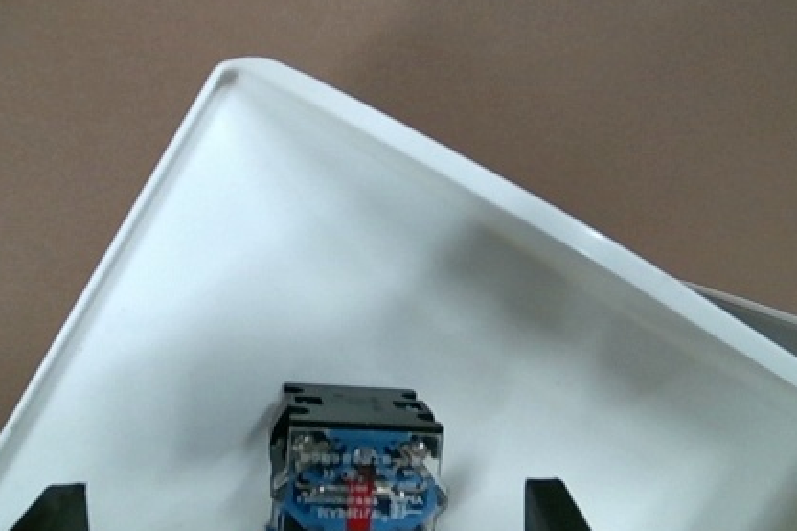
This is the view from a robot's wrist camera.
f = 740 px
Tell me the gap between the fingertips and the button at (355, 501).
1.8 cm
